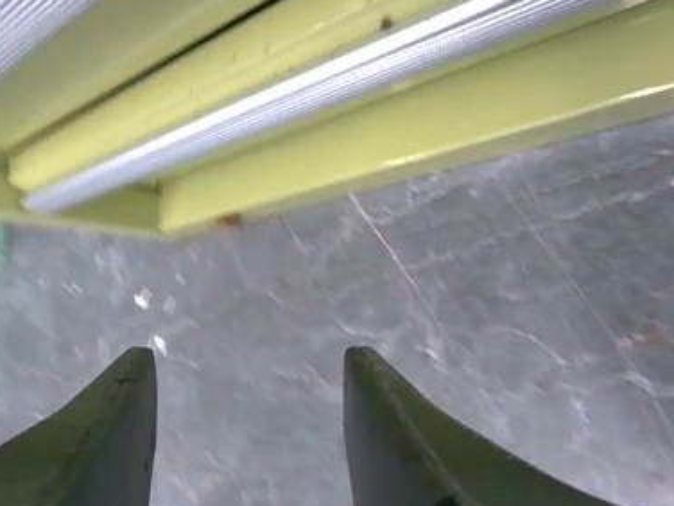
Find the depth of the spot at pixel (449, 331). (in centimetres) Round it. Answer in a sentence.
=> The distance from the camera to the spot at pixel (449, 331) is 22 cm.
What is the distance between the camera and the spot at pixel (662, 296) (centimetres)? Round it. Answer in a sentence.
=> The depth of the spot at pixel (662, 296) is 18 cm.
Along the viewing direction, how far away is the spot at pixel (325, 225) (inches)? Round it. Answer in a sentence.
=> Relative to the camera, the spot at pixel (325, 225) sits at a depth of 10 in.
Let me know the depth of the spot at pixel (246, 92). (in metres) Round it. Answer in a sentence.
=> Seen from the camera, the spot at pixel (246, 92) lies at a depth of 0.17 m.
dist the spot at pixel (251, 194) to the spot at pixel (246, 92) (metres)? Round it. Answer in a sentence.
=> Going straight from the spot at pixel (251, 194) to the spot at pixel (246, 92) covers 0.09 m.
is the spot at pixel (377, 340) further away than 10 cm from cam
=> yes
